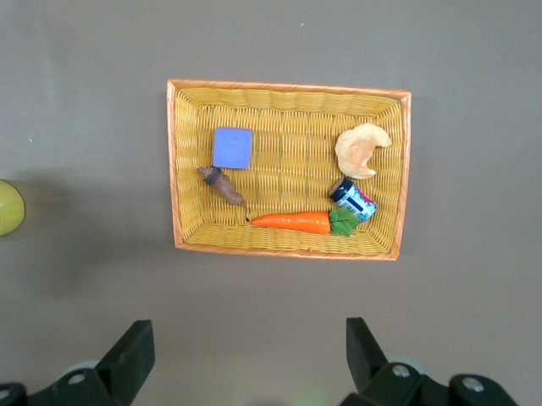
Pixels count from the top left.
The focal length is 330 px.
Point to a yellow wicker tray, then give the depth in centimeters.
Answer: (182, 169), 56.0 cm
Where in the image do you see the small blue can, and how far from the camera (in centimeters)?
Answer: (353, 200), 56.5 cm
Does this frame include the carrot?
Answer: yes
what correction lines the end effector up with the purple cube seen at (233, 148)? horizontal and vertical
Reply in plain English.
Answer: Translate 5.0 cm left and 10.7 cm up.
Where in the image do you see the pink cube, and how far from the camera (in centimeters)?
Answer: There isn't a pink cube in this view.
